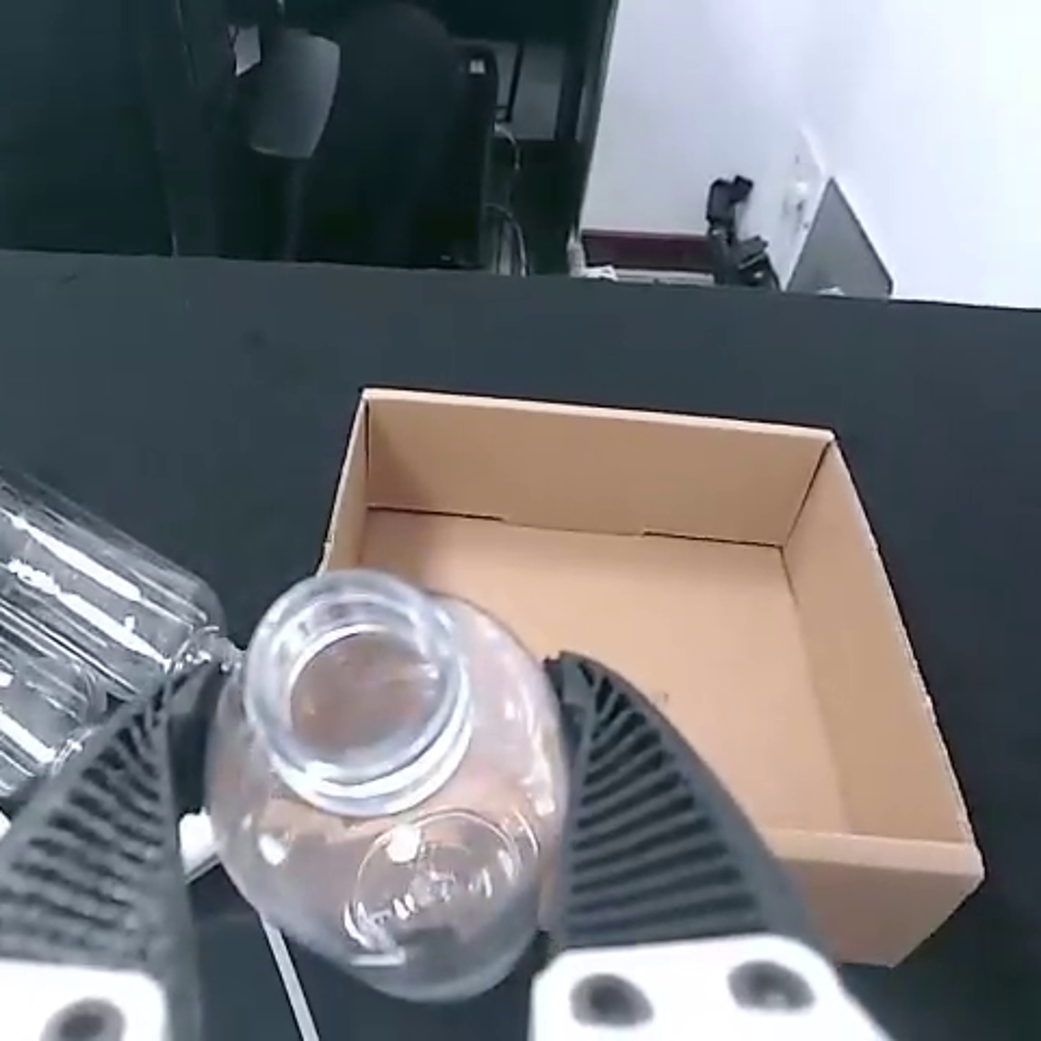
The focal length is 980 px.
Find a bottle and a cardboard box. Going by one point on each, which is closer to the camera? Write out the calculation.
Bottle: at (387, 768), depth ~ 10.8 cm
Cardboard box: at (684, 551), depth ~ 32.3 cm
Depths: 10.8 < 32.3
Closer to the camera: bottle
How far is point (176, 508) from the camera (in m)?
0.338
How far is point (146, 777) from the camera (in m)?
0.104
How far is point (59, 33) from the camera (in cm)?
72.1
